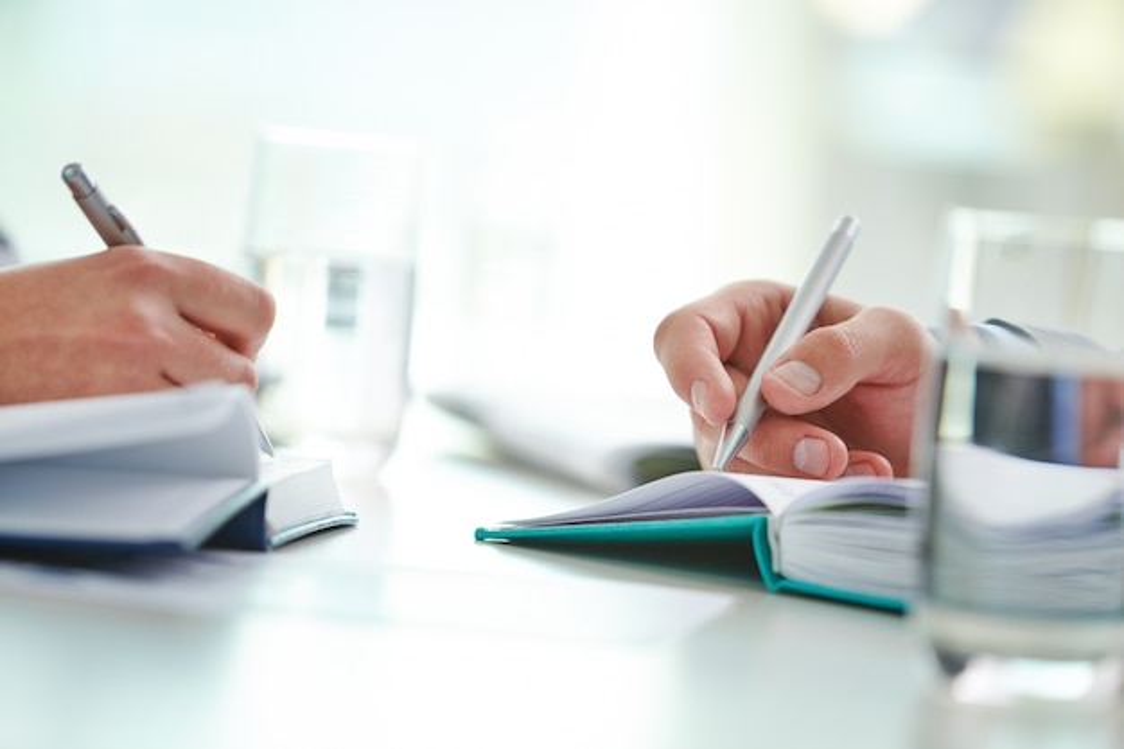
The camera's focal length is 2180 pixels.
Find the true width of the ballpoint pen at column 117, row 232. Use inches. Format: JSON

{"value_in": 0.5}

Give me a length estimate for the ballpoint pen at column 117, row 232. Use inches. Format: JSON

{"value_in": 5.2}

What's the spatial distance between the glass of water at column 336, row 282 and the ballpoint pen at column 117, row 232, in inches? Format: JSON

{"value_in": 5.7}

open gripper how much for the glass of water at column 336, row 282, in inches? Format: JSON

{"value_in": 2.7}

What would the glass of water at column 336, row 282 measure tip to tip, in inches? Format: JSON

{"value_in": 5.4}

